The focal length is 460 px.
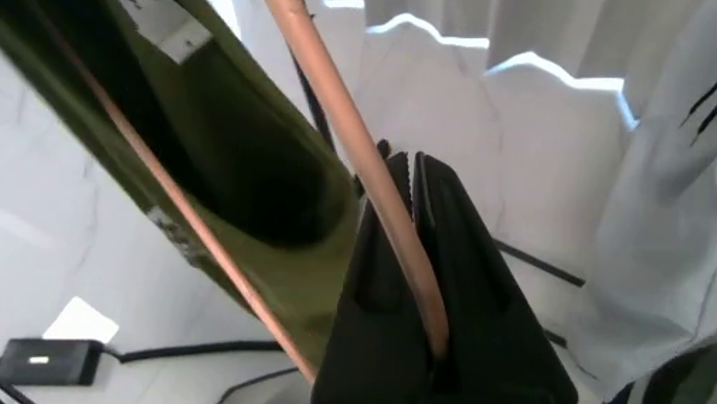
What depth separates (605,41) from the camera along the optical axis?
1125 millimetres

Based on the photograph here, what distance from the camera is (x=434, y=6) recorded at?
133.4 centimetres

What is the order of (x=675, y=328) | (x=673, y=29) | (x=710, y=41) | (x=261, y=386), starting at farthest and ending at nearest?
(x=673, y=29) > (x=261, y=386) > (x=710, y=41) > (x=675, y=328)

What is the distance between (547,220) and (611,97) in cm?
42.9

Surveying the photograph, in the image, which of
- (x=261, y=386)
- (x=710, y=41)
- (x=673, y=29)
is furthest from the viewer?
(x=673, y=29)

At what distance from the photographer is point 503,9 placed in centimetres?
116.6

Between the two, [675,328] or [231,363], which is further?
[231,363]

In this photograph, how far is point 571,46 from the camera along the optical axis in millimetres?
1192

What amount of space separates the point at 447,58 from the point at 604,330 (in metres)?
1.04

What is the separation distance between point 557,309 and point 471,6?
84.4 cm

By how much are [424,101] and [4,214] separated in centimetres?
119.7

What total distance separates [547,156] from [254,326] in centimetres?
85.5

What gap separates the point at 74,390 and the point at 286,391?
22.56 inches

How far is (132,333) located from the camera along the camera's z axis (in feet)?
3.56

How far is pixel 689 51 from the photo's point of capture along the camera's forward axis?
1.527 feet

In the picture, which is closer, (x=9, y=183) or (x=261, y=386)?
(x=261, y=386)

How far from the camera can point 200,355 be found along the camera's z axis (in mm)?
1056

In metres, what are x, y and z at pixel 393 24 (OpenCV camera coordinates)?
(0.114, -0.574, 1.449)

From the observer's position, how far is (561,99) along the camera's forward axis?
1252 mm

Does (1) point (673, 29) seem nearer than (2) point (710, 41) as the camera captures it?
No

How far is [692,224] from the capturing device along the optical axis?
30.0 cm

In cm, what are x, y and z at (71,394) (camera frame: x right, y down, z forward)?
(-62.3, 41.9, 102.2)

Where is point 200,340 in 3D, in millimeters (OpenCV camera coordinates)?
(-361, 318, 1072)
